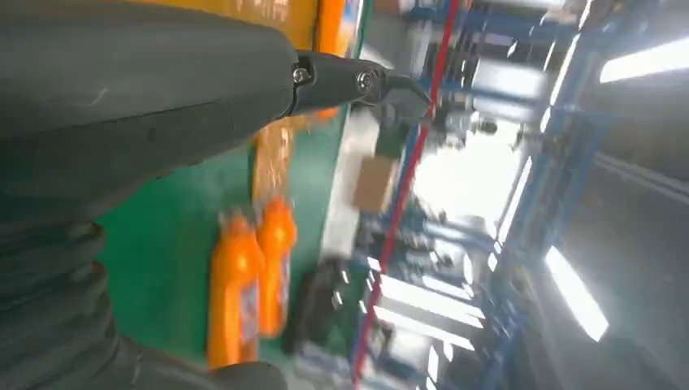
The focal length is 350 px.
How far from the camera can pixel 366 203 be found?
49.41 inches

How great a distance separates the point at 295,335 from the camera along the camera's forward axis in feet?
3.011

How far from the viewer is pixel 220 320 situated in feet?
1.603

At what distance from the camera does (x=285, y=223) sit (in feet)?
1.842

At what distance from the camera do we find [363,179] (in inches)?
49.15

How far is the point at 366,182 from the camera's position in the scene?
4.099 feet

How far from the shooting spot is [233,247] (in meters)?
0.472
